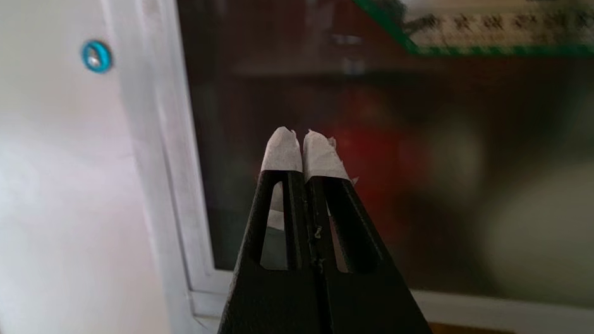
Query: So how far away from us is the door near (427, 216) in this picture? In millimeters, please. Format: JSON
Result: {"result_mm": 409}
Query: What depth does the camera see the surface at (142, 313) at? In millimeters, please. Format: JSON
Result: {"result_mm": 840}
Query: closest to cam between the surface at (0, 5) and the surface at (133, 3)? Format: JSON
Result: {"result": "surface at (133, 3)"}
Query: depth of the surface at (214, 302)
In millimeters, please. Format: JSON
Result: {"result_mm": 491}
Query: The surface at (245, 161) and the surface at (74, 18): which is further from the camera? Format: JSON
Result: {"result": "surface at (74, 18)"}
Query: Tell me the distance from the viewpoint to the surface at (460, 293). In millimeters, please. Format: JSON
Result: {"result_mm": 433}
